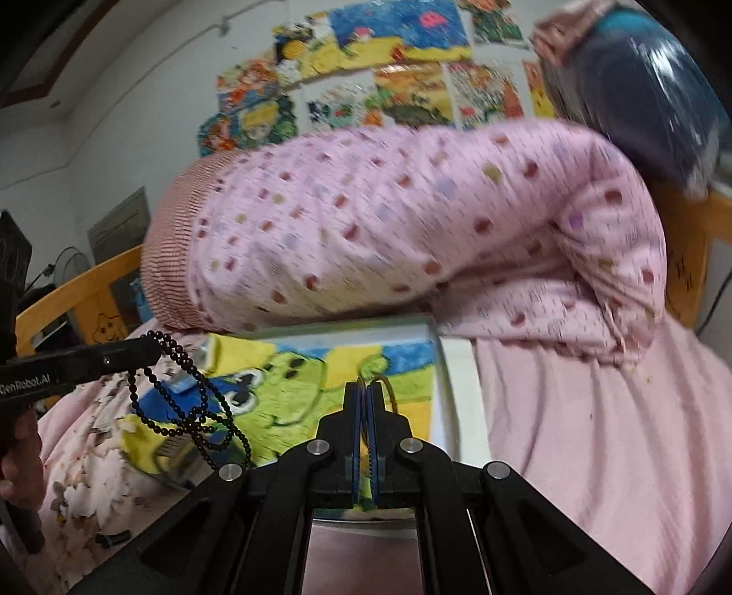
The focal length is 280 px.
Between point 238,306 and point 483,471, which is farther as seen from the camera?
point 238,306

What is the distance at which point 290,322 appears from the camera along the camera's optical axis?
39.2 cm

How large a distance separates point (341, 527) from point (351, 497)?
0.145 metres

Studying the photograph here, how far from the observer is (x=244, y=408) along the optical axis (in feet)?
0.992

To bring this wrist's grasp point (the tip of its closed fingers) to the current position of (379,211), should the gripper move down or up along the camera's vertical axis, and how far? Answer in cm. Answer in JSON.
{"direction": "up", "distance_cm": 14.5}

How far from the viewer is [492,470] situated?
6.4 cm

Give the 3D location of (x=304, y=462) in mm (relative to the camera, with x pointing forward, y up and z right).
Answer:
(70, -40, -16)

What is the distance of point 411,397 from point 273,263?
0.225m

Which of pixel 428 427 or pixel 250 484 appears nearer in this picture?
pixel 250 484

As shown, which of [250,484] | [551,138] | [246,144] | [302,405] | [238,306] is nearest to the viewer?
[250,484]

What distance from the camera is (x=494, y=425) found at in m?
0.217

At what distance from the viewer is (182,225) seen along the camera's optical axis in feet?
1.404

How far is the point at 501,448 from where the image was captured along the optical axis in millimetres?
195

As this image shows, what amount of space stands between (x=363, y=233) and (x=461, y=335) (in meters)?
0.177

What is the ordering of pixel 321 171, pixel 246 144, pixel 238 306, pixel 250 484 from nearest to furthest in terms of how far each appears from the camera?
pixel 250 484
pixel 321 171
pixel 238 306
pixel 246 144

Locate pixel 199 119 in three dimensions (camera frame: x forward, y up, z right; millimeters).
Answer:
(884, 906, -735)

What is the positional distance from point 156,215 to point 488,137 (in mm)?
676

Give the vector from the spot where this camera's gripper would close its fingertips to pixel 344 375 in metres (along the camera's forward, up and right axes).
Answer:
(0.195, -0.031, -0.021)

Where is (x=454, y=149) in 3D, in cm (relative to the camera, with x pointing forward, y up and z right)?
(24.1, 17.3, 9.7)

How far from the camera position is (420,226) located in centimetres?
25.8

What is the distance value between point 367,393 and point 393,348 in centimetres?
23.1

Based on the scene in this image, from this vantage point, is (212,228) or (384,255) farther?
(212,228)

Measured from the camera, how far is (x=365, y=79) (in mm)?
752

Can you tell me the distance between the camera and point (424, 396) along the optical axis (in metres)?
0.272

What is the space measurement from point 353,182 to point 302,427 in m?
0.281

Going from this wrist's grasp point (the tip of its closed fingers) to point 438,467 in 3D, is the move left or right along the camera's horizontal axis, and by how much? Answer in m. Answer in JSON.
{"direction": "right", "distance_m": 0.020}

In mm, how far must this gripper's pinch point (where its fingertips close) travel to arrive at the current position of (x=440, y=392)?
163
